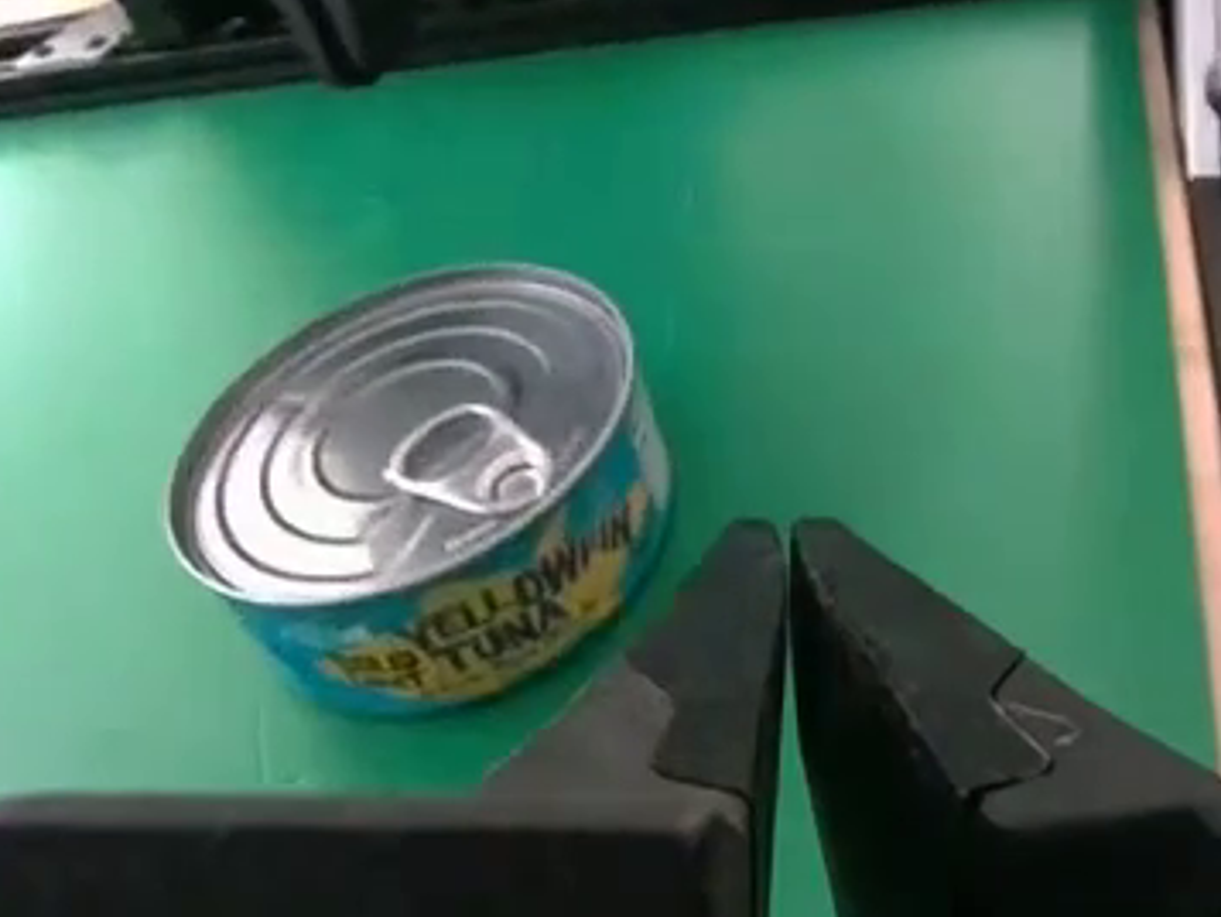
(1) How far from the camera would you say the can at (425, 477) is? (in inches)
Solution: approximately 7.1 in
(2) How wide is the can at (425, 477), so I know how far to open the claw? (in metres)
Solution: approximately 0.073 m
